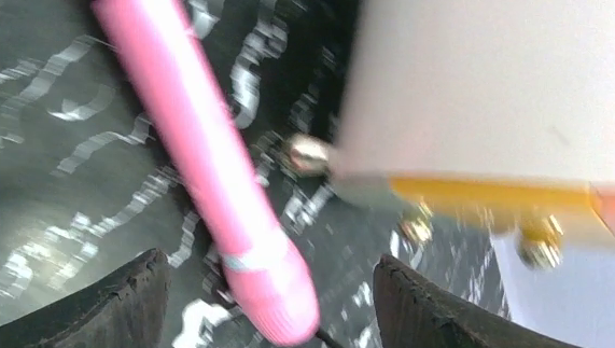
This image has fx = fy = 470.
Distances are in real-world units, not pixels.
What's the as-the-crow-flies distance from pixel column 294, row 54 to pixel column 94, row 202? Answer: 15.7 centimetres
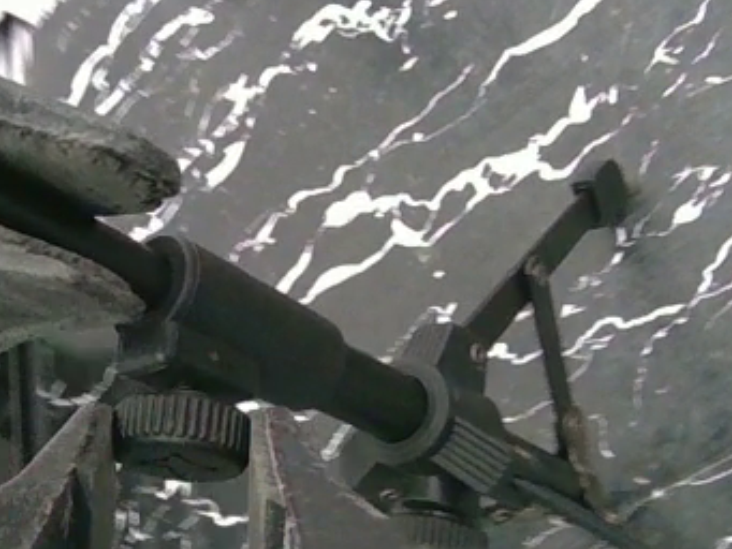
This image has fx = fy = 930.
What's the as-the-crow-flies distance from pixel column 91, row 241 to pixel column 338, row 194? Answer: 24.7 centimetres
